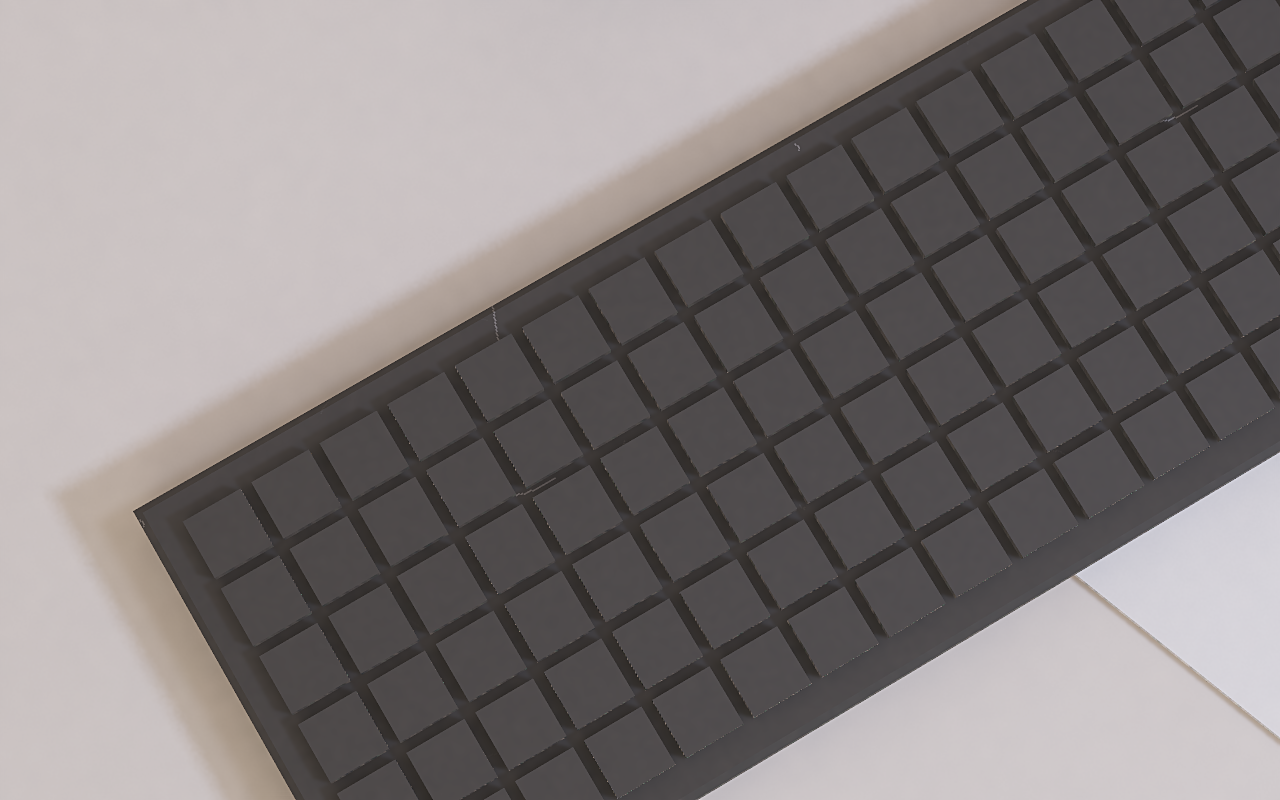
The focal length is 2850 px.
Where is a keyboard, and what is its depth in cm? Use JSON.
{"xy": [771, 429], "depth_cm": 69.7}
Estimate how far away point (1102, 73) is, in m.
0.718
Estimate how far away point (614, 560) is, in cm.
69.1
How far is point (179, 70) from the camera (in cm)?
73.3
